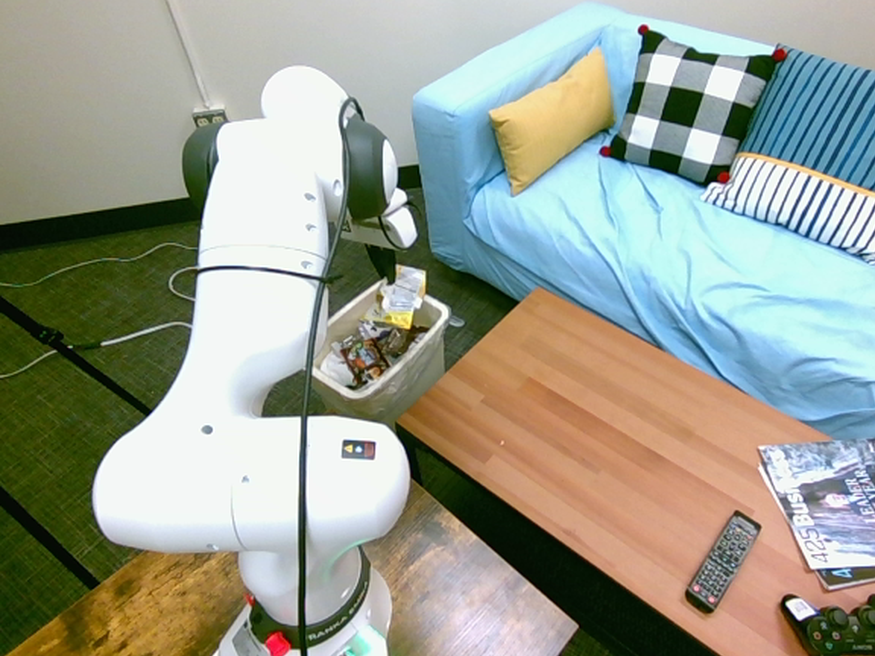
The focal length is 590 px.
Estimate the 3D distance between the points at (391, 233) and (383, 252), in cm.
7.5
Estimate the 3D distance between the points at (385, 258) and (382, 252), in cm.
1.4
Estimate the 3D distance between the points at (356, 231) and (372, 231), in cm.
5.3
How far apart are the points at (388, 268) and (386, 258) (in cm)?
2.3
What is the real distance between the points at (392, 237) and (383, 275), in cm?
12.9
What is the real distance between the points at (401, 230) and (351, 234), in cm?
15.4
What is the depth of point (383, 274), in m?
1.225
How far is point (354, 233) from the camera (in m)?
1.191
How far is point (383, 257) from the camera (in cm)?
119.0
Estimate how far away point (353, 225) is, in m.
1.179
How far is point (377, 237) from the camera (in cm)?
115.1
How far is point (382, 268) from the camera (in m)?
1.217
